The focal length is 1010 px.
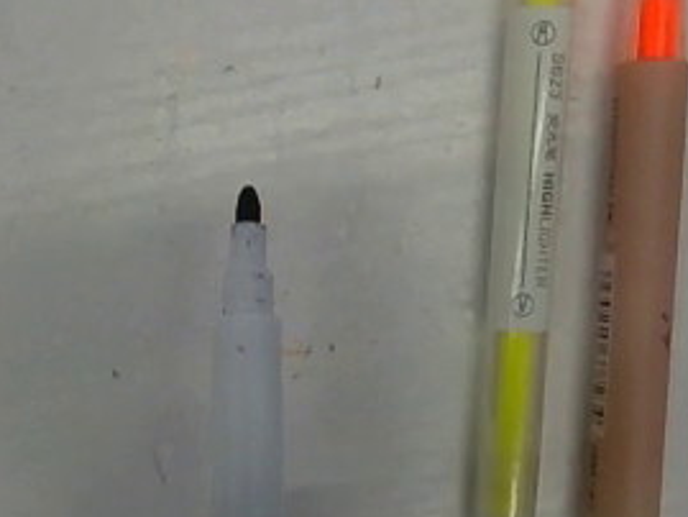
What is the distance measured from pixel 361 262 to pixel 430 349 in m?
0.018

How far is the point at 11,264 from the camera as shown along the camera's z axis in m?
0.158

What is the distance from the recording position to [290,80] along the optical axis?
162mm

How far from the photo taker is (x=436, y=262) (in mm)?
164

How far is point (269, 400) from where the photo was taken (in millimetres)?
141

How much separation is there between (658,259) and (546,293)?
18 millimetres

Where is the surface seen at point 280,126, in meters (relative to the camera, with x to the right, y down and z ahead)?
(-0.010, -0.020, 0.161)

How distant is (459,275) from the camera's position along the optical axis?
0.165m

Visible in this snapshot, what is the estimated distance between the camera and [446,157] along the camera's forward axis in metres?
0.164

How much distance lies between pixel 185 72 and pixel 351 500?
7.3 cm

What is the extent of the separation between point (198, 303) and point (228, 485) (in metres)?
0.037

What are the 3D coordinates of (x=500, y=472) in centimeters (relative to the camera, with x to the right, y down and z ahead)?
(2.5, 3.5, 16.2)

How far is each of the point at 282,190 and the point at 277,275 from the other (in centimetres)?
1.3

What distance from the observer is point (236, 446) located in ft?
0.445

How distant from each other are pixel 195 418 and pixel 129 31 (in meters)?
0.061

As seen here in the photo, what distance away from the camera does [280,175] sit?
0.162 metres

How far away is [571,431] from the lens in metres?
0.167

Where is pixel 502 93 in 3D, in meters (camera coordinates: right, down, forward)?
(0.024, -0.025, 0.162)
